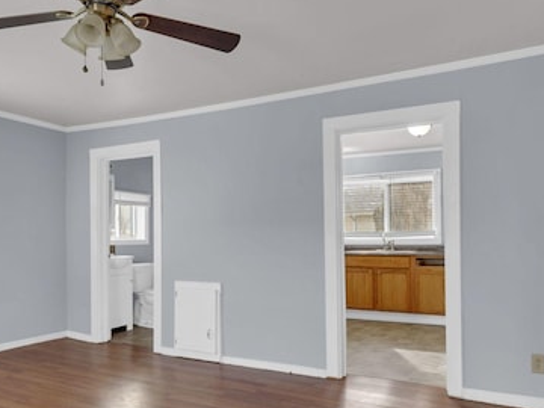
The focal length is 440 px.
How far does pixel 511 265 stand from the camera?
120 inches

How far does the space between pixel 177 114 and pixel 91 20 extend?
2460 millimetres

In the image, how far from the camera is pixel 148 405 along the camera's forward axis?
2.99 metres

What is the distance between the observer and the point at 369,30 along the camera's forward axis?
2.82 m

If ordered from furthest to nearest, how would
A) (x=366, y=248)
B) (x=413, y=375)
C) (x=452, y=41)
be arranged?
(x=366, y=248), (x=413, y=375), (x=452, y=41)

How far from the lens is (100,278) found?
4.86 meters

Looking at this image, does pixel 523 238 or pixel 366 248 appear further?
pixel 366 248

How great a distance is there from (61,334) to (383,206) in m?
4.81

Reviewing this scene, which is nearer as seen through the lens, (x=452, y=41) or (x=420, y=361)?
(x=452, y=41)

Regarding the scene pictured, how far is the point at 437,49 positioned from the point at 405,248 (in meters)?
3.91

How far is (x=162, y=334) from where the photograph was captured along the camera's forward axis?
14.4 feet

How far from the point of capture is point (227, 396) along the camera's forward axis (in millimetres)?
3173

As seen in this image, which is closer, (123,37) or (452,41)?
(123,37)

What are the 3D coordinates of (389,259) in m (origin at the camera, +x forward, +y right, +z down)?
(6.09, 1.61, 0.77)

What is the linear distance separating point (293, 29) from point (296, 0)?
33 cm

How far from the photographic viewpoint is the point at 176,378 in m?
3.59

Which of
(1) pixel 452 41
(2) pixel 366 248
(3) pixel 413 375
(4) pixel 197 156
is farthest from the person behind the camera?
(2) pixel 366 248

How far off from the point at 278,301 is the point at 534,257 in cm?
198

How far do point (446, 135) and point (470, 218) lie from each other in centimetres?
64

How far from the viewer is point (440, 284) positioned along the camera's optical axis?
5733 millimetres

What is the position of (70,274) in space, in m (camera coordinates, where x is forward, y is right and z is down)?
(5.08, -2.35, 0.83)

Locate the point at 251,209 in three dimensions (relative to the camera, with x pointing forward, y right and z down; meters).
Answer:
(4.05, -0.19, 0.06)

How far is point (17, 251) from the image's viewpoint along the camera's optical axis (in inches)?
183
